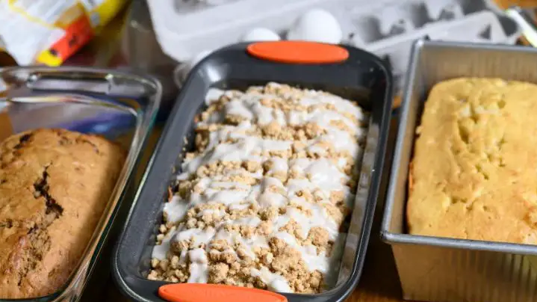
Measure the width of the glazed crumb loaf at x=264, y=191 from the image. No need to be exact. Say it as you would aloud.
one hundred eleven millimetres
